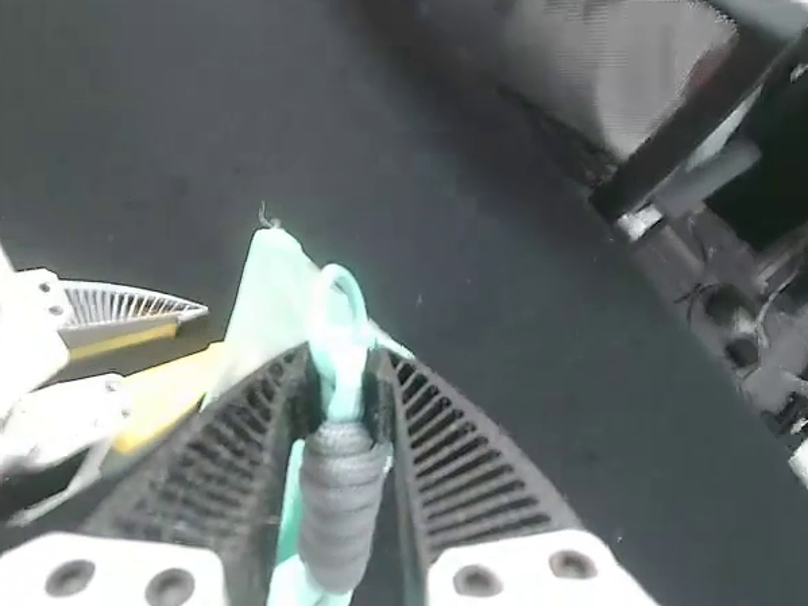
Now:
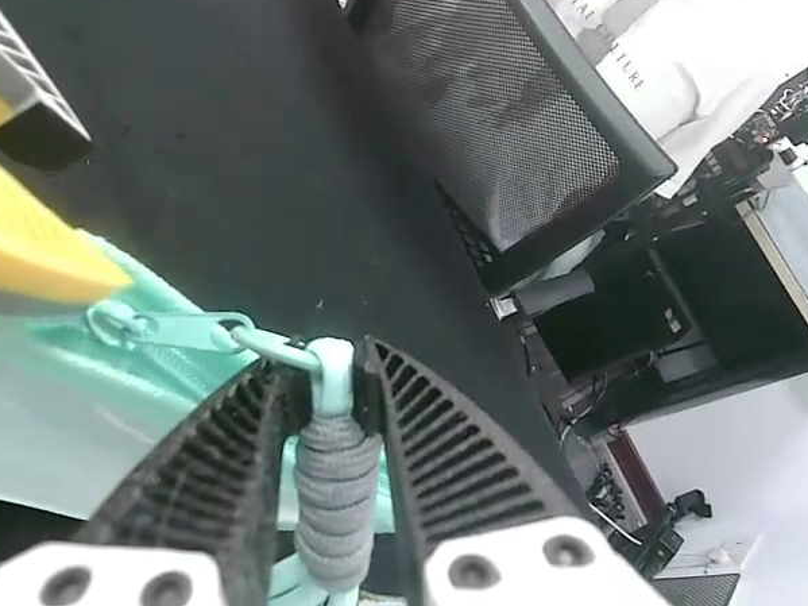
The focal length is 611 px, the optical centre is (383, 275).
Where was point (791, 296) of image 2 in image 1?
out of view
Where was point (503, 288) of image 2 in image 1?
[638, 198]
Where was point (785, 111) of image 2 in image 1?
out of view
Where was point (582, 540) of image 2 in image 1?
on the gripper
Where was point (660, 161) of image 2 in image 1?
[788, 12]
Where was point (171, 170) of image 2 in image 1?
[236, 205]
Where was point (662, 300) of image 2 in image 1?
out of view
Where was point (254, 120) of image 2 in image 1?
[306, 120]
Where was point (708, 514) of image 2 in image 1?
out of view
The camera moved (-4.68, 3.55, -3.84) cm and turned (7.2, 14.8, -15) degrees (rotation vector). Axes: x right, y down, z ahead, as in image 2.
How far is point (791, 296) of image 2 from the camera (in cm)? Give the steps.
Same point in image 1: out of view, so can't triangulate
Estimated depth ≈ 119.9 cm
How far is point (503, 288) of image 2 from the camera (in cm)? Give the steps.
Same point in image 1: (638, 198)
Lens distortion: small
With the camera's turn undone = (638, 198) rotated by (-7.2, -14.8, 15) degrees = (469, 321)
Disparity in x = 469 - 503 = -34 px
Pixels from centre = 469 - 383 = 86 px
Depth = (focal length × move right - pixels from centre × move ahead) / disparity = (611 × (-4.68) - 86 × (-3.84)) / (-34) = (-2859.48 - (-330.24)) / (-34) = -2529.24 / (-34) = 74.4 cm
